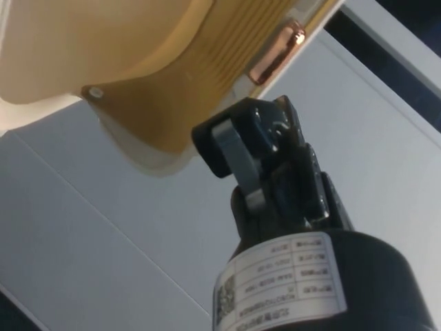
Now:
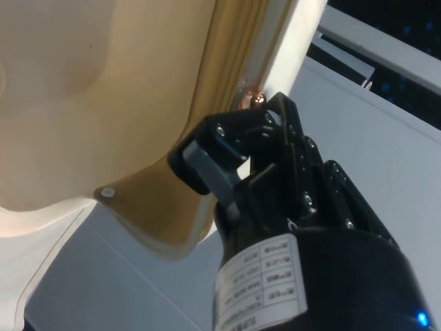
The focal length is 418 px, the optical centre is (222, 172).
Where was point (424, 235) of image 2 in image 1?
[331, 157]
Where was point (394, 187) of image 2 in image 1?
[314, 111]
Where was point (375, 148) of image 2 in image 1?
[303, 72]
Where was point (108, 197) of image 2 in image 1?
[96, 97]
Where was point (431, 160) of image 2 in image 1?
[349, 90]
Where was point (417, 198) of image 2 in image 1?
[332, 124]
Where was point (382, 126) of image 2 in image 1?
[313, 51]
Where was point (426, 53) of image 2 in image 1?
out of view
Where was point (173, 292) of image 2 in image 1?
[91, 193]
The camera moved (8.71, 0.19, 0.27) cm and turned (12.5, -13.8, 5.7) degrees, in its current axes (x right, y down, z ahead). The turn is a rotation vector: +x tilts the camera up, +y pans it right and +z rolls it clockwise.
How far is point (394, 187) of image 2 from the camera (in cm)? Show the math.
In image 1: (314, 111)
Lens distortion: small
With the camera's turn undone = (314, 111) rotated by (-12.5, 13.8, -5.7) degrees = (424, 187)
Shift in x = 424 - 394 = 30 px
Pixels from centre = 424 - 222 = 202 px
Depth = (focal length * move right - pixels from centre * move ahead) / shift = (418 * 8.71 - 202 * 0.27) / 30 = (3640.78 - 54.54) / 30 = 3586.24 / 30 = 119.5 cm
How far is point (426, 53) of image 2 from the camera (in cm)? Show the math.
In image 1: out of view, so can't triangulate
Estimated depth ~ 172.1 cm
